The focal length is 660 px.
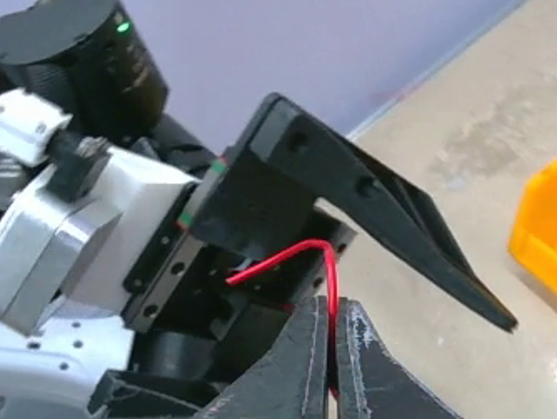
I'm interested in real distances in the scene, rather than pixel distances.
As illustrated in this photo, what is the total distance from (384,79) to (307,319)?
0.721 m

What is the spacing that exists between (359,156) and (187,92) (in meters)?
0.498

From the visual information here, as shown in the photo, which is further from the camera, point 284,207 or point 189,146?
point 189,146

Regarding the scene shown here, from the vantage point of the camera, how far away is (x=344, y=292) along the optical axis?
622 millimetres

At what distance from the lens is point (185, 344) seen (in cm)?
28.0

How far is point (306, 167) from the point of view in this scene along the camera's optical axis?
0.233 m

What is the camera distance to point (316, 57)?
2.493 feet

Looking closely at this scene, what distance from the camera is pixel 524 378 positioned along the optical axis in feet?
1.557

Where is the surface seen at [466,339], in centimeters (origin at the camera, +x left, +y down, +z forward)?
(-15.3, 10.6, 52.1)

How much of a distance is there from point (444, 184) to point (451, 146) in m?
0.052

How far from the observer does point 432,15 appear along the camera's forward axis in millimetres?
789

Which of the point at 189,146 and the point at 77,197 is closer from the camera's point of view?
the point at 77,197

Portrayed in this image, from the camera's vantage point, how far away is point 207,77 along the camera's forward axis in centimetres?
72.3

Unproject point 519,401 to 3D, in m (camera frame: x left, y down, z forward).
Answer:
(-0.179, 0.142, 0.467)

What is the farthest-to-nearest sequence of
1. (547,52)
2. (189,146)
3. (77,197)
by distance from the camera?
1. (547,52)
2. (189,146)
3. (77,197)

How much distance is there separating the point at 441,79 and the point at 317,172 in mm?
554

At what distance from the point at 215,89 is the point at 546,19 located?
1.231ft

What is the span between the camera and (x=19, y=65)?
0.262m

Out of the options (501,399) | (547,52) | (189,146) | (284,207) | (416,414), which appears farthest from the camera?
(547,52)

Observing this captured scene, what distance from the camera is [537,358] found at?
47.9cm

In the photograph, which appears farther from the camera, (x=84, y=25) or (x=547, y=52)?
(x=547, y=52)

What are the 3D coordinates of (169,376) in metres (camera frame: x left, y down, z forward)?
(0.045, 0.069, 0.273)

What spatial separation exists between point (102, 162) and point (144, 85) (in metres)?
0.078
